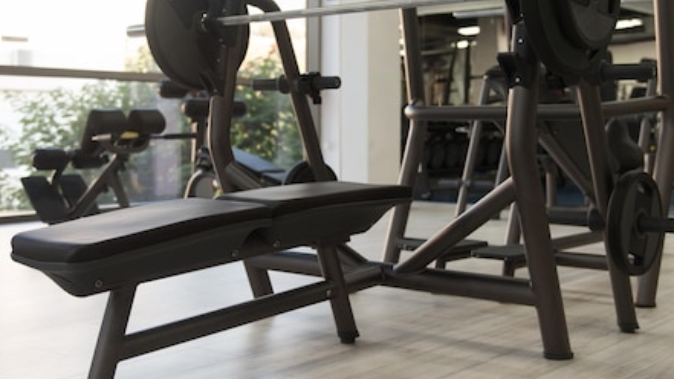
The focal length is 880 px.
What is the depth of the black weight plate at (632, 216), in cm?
221.9
